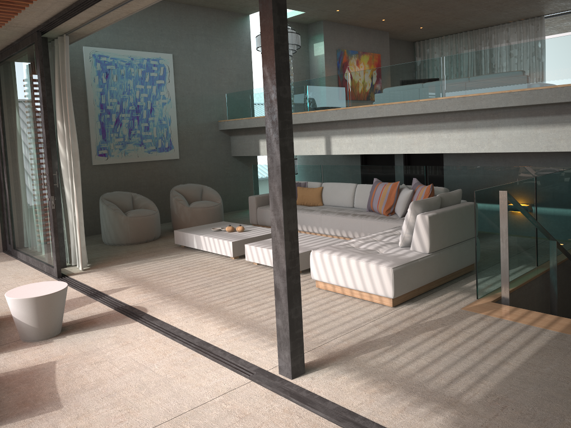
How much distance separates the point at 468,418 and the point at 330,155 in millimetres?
8386

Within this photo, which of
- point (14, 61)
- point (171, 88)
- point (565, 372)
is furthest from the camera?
point (171, 88)

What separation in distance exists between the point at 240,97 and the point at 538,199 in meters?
6.32

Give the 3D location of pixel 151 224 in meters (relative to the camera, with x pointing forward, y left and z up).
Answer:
(7.89, 2.12, -0.17)

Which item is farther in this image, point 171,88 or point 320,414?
point 171,88

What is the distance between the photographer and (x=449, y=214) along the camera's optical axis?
16.0 feet

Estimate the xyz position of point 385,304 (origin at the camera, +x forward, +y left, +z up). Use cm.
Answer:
(445, -88, -80)

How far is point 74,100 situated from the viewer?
8312 mm

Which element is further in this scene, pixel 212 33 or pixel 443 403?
pixel 212 33

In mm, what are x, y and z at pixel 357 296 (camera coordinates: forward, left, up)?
(4673, -665, -760)

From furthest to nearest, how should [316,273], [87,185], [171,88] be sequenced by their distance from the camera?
[171,88] → [87,185] → [316,273]

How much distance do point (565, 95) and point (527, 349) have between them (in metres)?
3.34

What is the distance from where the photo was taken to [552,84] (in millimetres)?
5722

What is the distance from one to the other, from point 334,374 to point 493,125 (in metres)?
4.50

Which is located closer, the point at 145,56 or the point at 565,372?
the point at 565,372

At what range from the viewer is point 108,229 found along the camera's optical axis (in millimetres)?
7715

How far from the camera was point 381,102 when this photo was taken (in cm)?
750

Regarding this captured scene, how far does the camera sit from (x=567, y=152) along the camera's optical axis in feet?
24.0

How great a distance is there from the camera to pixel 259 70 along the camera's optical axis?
36.5ft

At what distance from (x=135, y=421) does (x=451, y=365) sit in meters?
1.98

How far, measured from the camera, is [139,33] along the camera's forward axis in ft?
29.4

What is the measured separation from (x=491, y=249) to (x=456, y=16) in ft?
30.0

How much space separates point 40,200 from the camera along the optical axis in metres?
6.19
